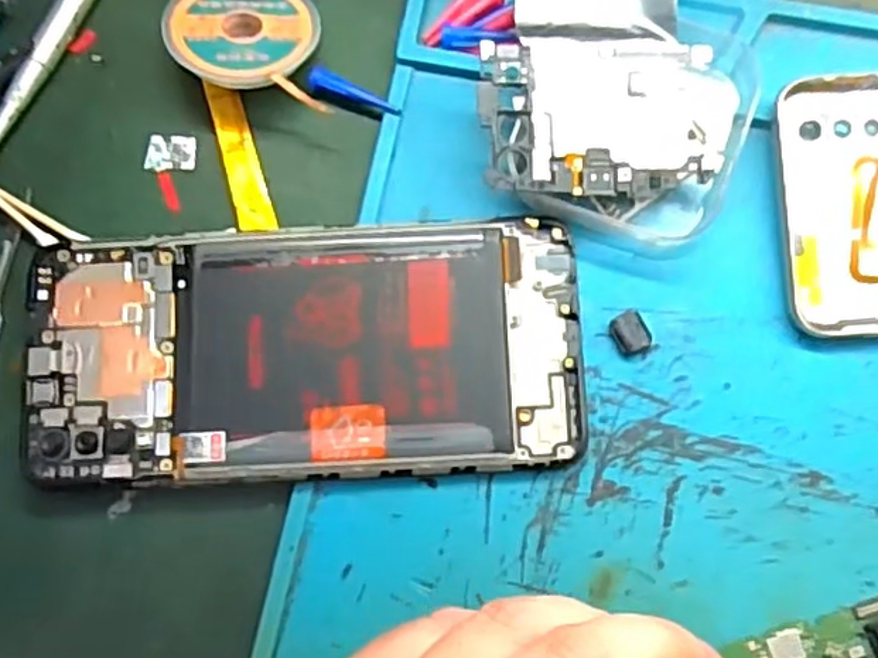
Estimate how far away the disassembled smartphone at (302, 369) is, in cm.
23.2
